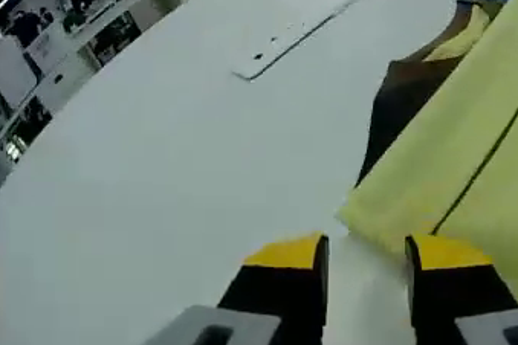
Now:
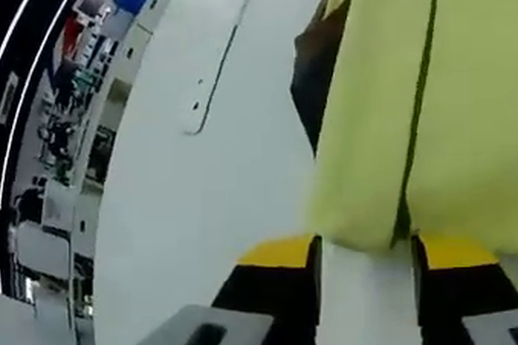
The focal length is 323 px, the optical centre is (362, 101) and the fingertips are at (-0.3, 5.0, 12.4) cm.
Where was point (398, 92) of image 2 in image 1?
[469, 151]
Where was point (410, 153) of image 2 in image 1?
[458, 200]
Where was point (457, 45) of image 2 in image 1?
out of view
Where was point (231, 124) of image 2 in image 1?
[292, 93]
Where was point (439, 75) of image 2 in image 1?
[504, 155]
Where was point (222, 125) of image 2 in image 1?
[281, 89]
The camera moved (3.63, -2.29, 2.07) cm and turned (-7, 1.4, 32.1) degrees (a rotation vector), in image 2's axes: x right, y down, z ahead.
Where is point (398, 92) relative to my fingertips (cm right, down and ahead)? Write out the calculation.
Match in image 1: (469, 151)
Lens distortion: too large to triangulate
Estimated depth ≈ 14.5 cm
Right of the camera = (x - centre x) * depth / focal length = (398 - 362) * 14.5 / 323 = 1.6 cm
Down from the camera = (y - centre y) * depth / focal length = (92 - 101) * 14.5 / 323 = -0.4 cm
From the fingertips = (right, down, depth) - fingertips = (1.6, -0.4, 14.5) - (-0.3, 5.0, 12.4) = (1.9, -5.4, 2.1) cm
Would the fingertips close on that exact spot? no
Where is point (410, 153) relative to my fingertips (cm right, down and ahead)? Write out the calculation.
Match in image 1: (458, 200)
Lens distortion: too large to triangulate
Estimated depth ≈ 13.1 cm
Right of the camera = (x - centre x) * depth / focal length = (410 - 362) * 13.1 / 323 = 1.9 cm
Down from the camera = (y - centre y) * depth / focal length = (153 - 101) * 13.1 / 323 = 2.1 cm
From the fingertips = (right, down, depth) - fingertips = (1.9, 2.1, 13.1) - (-0.3, 5.0, 12.4) = (2.2, -2.9, 0.7) cm
Would the fingertips close on that exact spot? no
